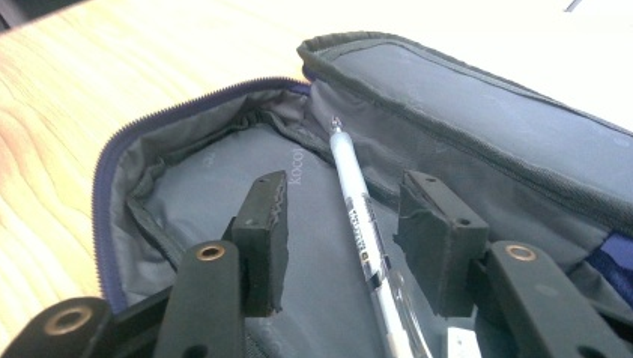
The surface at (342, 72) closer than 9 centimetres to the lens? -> no
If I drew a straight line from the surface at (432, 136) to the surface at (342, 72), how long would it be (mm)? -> 61
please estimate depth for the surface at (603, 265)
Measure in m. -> 0.114
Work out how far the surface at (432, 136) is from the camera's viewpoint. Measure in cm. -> 15.3
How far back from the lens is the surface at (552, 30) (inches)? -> 10.4
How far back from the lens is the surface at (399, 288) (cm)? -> 13.4
